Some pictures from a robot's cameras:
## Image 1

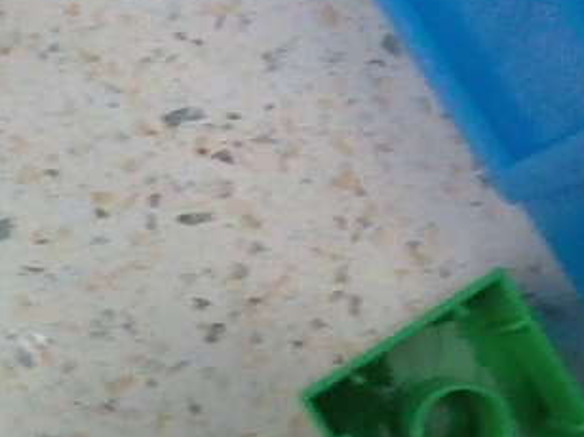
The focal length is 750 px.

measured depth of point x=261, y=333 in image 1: 115 mm.
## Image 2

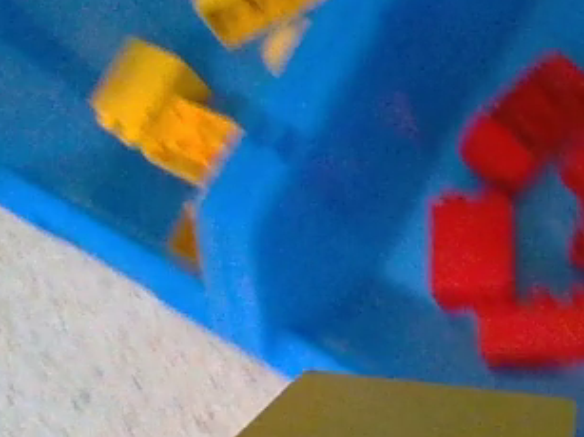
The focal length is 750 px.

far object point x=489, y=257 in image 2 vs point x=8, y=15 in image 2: Point x=8, y=15 in image 2.
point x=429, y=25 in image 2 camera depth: 265 mm.
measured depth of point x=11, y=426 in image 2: 366 mm.
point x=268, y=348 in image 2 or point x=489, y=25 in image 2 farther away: Point x=489, y=25 in image 2.
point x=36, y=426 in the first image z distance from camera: 112 mm.
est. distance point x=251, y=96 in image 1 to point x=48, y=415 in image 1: 58 mm.
